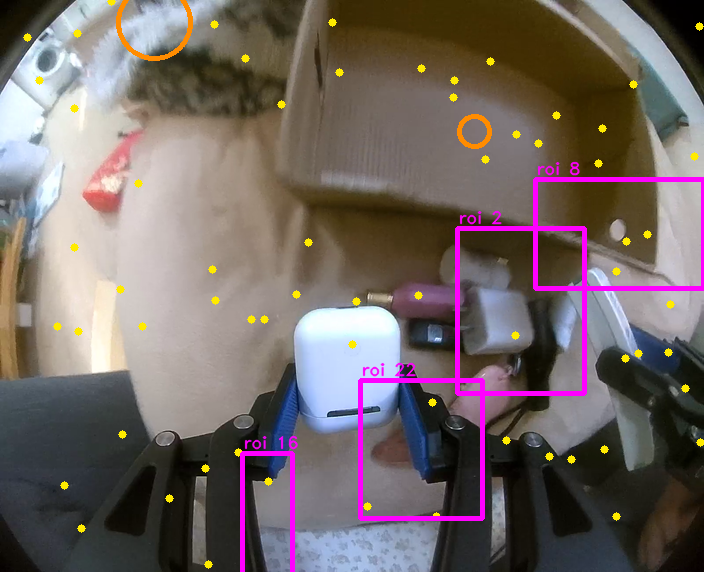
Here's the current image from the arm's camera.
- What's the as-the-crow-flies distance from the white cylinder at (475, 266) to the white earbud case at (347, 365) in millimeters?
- 109 mm.
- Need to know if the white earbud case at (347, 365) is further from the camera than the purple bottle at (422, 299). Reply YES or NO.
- NO.
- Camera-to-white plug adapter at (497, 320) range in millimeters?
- 141 mm.
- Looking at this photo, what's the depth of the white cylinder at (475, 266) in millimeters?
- 153 mm.
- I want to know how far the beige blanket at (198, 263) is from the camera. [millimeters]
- 149 mm.
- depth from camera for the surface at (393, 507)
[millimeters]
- 140 mm.
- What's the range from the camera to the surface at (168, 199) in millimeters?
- 152 mm.
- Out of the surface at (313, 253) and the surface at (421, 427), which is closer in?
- The surface at (421, 427).
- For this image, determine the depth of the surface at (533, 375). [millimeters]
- 158 mm.
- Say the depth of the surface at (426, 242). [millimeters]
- 162 mm.
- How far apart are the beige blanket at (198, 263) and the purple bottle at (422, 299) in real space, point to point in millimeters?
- 137 mm.
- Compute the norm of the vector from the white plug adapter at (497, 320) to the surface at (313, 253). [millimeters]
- 115 mm.
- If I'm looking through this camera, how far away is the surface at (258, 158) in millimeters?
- 160 mm.
